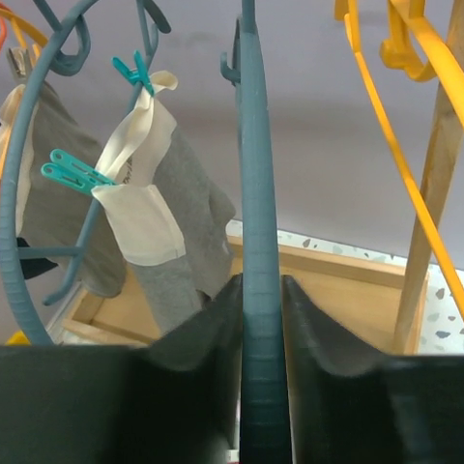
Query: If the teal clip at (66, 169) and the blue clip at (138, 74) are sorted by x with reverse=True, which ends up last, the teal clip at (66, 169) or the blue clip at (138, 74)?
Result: the teal clip
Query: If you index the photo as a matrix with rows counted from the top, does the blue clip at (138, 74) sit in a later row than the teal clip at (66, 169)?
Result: no
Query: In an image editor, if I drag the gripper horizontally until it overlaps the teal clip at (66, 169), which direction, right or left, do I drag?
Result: left
